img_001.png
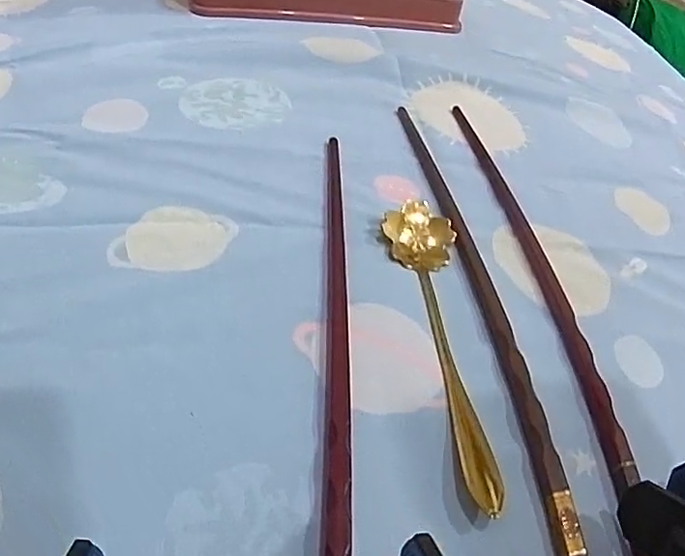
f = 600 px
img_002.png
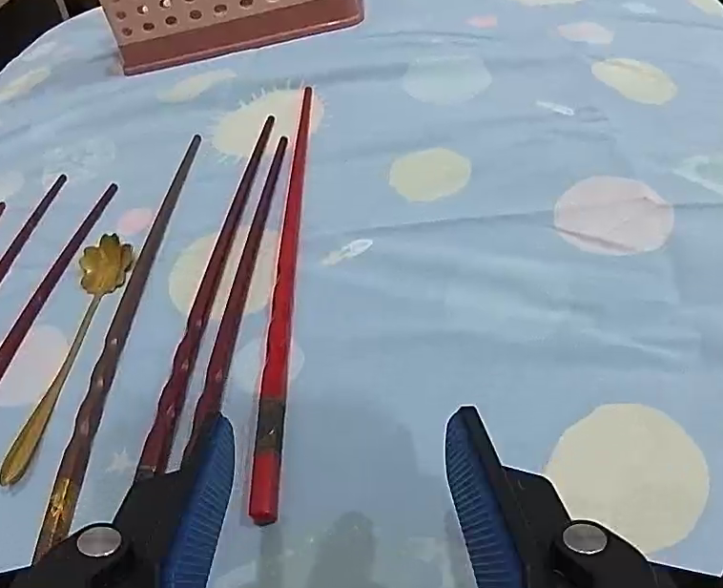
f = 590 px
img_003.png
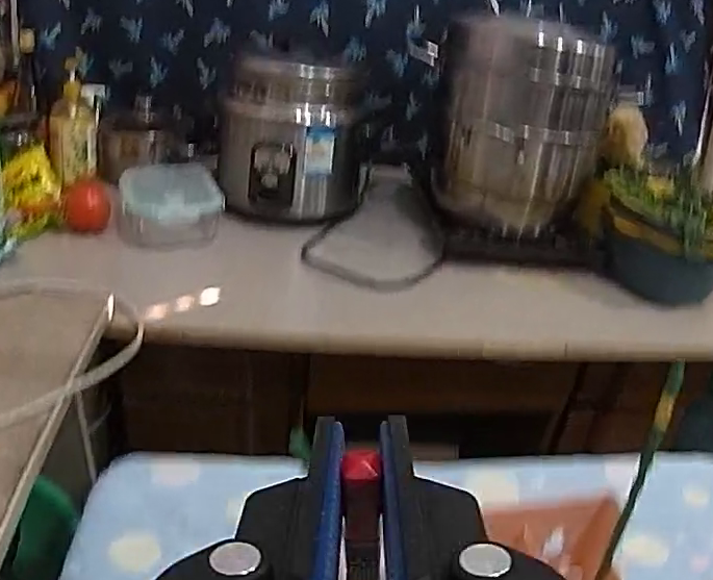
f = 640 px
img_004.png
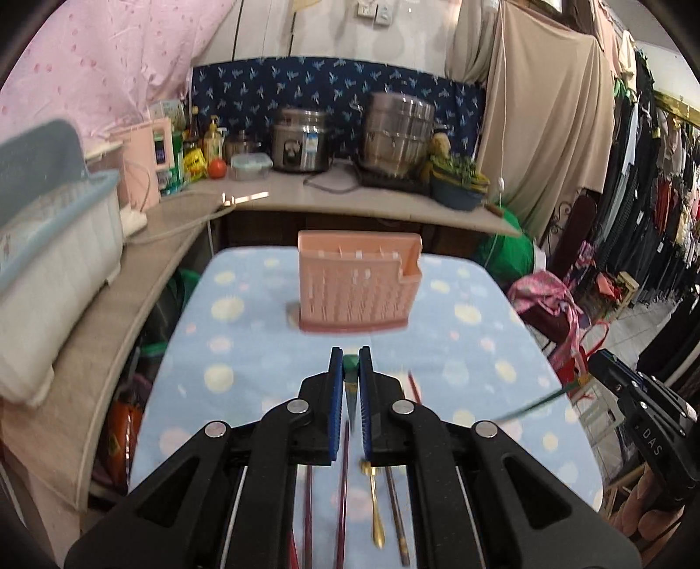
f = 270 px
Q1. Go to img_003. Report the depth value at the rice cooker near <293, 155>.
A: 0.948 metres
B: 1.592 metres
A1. A

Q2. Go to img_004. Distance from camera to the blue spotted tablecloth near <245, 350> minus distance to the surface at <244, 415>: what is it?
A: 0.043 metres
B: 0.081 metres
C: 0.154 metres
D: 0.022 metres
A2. B

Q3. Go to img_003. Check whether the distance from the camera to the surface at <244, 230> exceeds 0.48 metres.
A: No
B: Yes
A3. B

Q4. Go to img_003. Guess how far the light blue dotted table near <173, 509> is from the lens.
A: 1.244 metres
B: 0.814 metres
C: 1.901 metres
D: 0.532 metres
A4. D

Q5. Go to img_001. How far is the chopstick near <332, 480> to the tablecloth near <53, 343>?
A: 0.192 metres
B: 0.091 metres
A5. B

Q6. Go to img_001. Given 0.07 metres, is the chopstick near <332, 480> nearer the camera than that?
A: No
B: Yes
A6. A

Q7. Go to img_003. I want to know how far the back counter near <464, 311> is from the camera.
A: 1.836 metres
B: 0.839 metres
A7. B

